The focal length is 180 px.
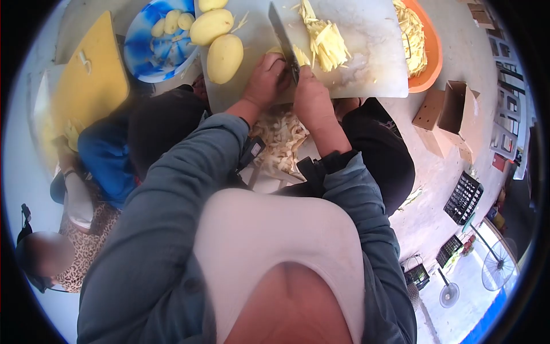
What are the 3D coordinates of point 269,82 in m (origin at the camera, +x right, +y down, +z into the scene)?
(-0.005, -0.164, 0.313)

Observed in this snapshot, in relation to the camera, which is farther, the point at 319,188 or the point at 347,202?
the point at 319,188

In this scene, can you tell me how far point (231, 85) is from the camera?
369 millimetres

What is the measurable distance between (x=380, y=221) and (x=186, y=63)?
0.67 meters

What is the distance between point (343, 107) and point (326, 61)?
0.31 meters

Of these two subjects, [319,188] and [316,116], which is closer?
[316,116]

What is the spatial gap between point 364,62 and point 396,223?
1.19 meters

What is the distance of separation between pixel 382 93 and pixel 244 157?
39.8 centimetres

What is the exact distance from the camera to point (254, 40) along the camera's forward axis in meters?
0.32

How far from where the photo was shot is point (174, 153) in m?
0.19

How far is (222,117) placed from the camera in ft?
0.86

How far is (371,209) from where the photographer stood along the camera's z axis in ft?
0.81

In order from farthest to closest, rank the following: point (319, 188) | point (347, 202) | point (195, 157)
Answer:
point (319, 188) → point (347, 202) → point (195, 157)

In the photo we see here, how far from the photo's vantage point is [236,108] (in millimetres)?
319

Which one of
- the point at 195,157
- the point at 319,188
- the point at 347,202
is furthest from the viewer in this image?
the point at 319,188

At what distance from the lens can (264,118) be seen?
0.59m

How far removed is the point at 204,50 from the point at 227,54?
0.08 metres

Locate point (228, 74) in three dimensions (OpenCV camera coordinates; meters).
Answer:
(-0.091, -0.190, 0.317)

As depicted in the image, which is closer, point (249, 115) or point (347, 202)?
point (347, 202)

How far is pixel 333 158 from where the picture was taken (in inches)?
10.90

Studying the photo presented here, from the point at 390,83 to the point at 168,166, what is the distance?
0.53m

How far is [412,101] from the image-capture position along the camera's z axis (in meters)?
0.65

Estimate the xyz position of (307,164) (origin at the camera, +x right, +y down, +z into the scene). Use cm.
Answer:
(6.4, -0.5, 31.6)
